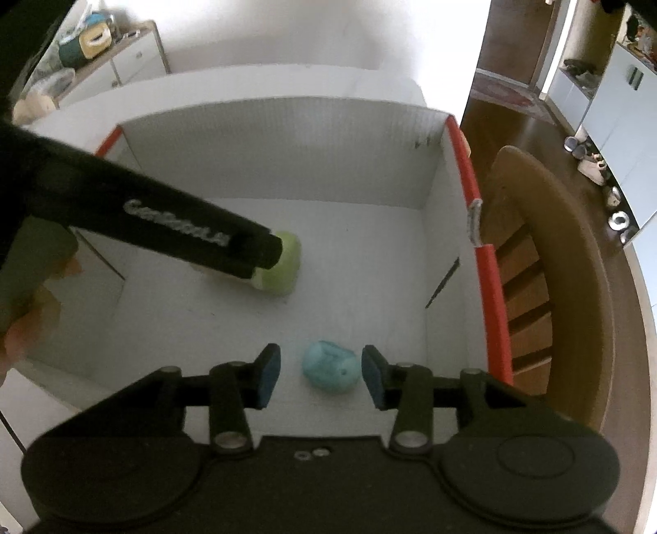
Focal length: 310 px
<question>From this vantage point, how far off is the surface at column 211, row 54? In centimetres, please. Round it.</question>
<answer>93 centimetres.</answer>
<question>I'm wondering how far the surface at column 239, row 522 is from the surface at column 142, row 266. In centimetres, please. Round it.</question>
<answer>27 centimetres.</answer>
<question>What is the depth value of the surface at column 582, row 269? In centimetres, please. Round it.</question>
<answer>21 centimetres.</answer>
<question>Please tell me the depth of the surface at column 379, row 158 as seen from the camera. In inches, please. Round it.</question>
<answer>9 inches.</answer>
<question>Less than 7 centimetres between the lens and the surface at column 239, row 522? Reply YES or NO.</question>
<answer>YES.</answer>
